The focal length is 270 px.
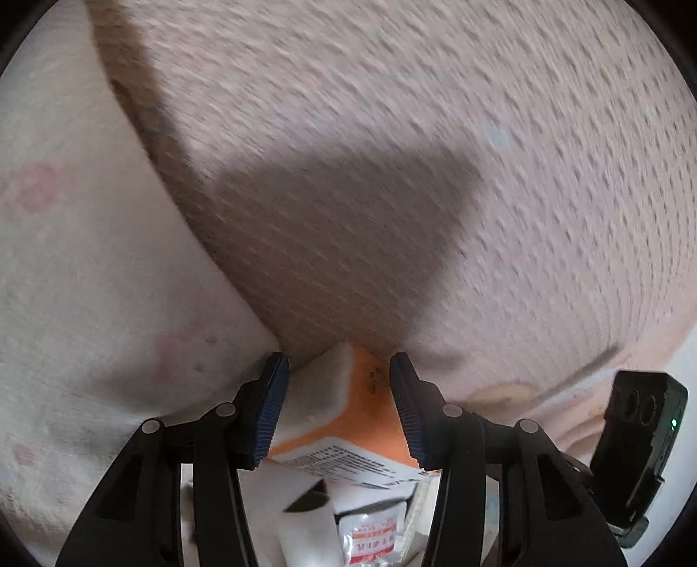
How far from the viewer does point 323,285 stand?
0.279 ft

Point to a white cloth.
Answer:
(87, 261)

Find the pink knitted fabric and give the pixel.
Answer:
(392, 130)

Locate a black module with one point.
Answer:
(641,441)

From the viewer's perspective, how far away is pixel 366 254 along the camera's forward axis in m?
0.078

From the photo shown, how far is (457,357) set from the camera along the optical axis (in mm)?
106

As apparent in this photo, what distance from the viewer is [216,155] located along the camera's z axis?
0.194ft

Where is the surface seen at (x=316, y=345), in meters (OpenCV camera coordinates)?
(-0.011, 0.022, 0.102)

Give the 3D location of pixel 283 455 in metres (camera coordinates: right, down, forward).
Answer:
(-0.025, 0.068, 0.093)

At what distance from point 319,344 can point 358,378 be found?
0.065 feet

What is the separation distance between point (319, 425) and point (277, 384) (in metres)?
0.021

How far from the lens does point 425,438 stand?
0.064 metres

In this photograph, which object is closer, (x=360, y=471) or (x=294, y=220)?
(x=294, y=220)

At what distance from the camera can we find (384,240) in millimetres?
75

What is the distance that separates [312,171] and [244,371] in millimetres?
77

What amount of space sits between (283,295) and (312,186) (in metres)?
0.038

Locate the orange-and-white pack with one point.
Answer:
(375,406)

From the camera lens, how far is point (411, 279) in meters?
0.083

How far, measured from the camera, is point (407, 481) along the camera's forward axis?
114 mm

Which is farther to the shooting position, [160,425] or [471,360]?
[471,360]
